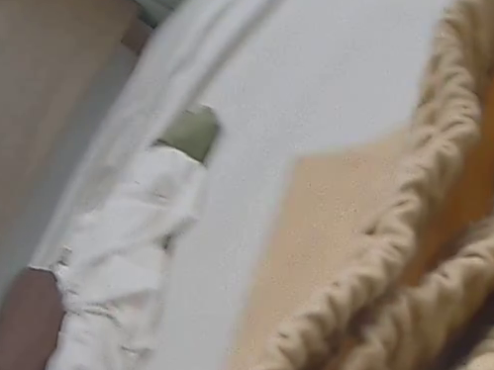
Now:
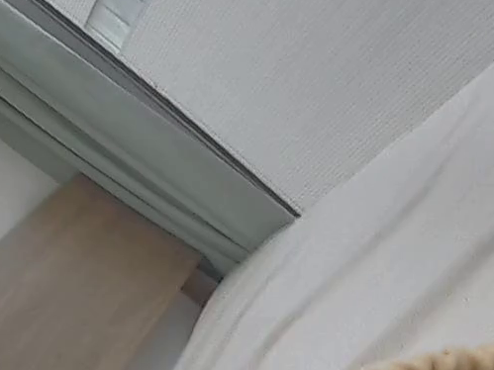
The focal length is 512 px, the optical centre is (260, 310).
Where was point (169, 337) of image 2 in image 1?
[115, 76]
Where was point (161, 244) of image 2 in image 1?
out of view
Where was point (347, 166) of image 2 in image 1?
out of view
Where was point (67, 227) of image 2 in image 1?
out of view
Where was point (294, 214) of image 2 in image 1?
out of view
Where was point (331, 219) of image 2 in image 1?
out of view
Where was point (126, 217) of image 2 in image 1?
out of view
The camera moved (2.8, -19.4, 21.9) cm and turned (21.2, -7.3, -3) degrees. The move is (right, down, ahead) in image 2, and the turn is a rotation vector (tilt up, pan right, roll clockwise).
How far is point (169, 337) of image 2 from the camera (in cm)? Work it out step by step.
Match in image 1: (115, 76)
Lens distortion: too large to triangulate
Depth ≈ 122.1 cm
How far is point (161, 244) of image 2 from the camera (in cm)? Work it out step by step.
Match in image 1: out of view, so can't triangulate
Depth ≈ 127.5 cm
